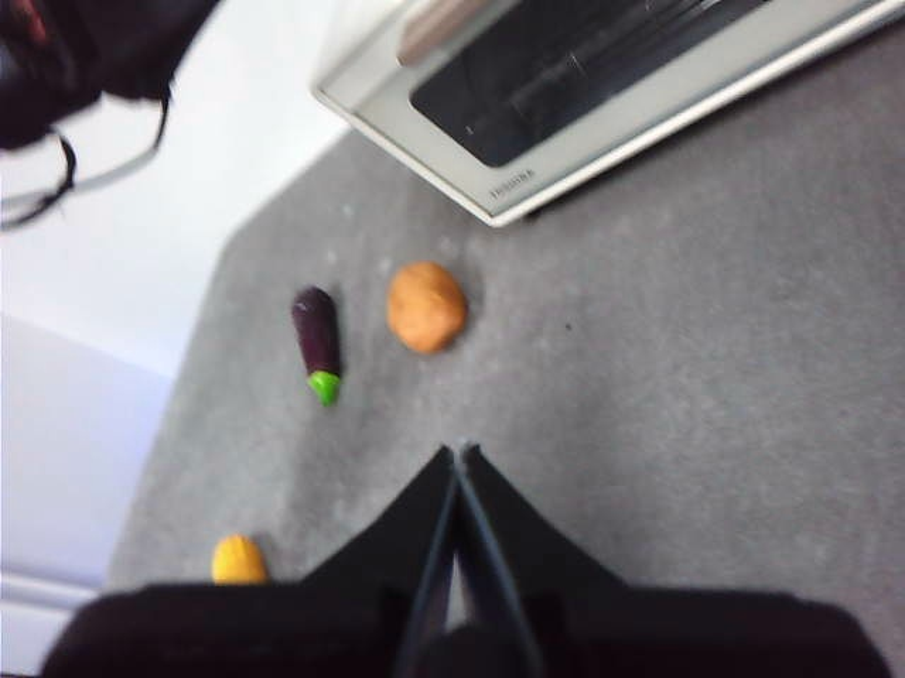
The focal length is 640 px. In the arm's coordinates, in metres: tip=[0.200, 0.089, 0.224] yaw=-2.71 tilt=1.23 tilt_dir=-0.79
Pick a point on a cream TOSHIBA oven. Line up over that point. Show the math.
Cream TOSHIBA oven: at (594, 85)
Going straight down, the gripper lands at: (835, 663)
Gap right in the picture ≈ 0.005 m (as if seen from straight overhead; perspective puts the point's pixel left of the landing spot)
Gap up in the picture ≈ 0.303 m
Picture right, in the arm's axes = (cos(yaw), sin(yaw)) = (cos(-2.71), sin(-2.71)) = (-0.908, -0.418)
Picture up, in the arm's axes = (-sin(yaw), cos(yaw)) = (0.418, -0.908)
Move = gap right * picture right + gap up * picture up = 0.005 * (-0.908, -0.418) + 0.303 * (0.418, -0.908) = (0.122, -0.277) m
New position = tip + move = (0.200, 0.089) + (0.122, -0.277) = (0.322, -0.188) m
Length of the move = sqrt(0.122^2 + (-0.277)^2) = 0.303 m
Lined up before the move (within 0.02 m)? 0.303 >= 0.02, so no
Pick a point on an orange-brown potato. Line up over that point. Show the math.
Orange-brown potato: at (427, 305)
Going straight down, the gripper lands at: (835, 663)
Gap right in the picture ≈ -0.184 m
Gap up in the picture ≈ 0.273 m
Picture right, in the arm's axes = (cos(yaw), sin(yaw)) = (cos(-2.71), sin(-2.71)) = (-0.908, -0.418)
Picture up, in the arm's axes = (-sin(yaw), cos(yaw)) = (0.418, -0.908)
Move = gap right * picture right + gap up * picture up = -0.184 * (-0.908, -0.418) + 0.273 * (0.418, -0.908) = (0.281, -0.171) m
New position = tip + move = (0.200, 0.089) + (0.281, -0.171) = (0.481, -0.082) m
Length of the move = sqrt(0.281^2 + (-0.171)^2) = 0.329 m
Lined up before the move (within 0.02 m)? 0.329 >= 0.02, so no
